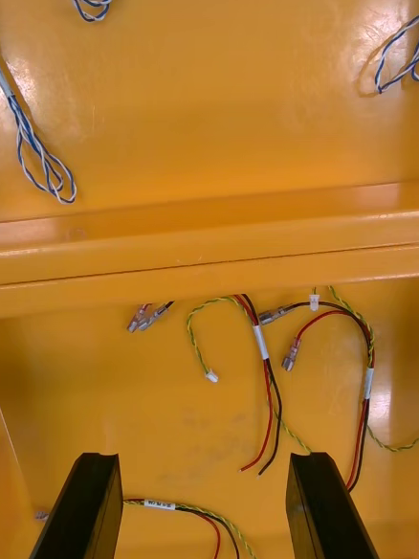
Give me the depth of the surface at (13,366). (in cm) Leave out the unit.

24

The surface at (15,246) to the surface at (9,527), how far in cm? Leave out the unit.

21

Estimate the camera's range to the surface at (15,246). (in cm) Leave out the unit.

16

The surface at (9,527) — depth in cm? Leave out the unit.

25

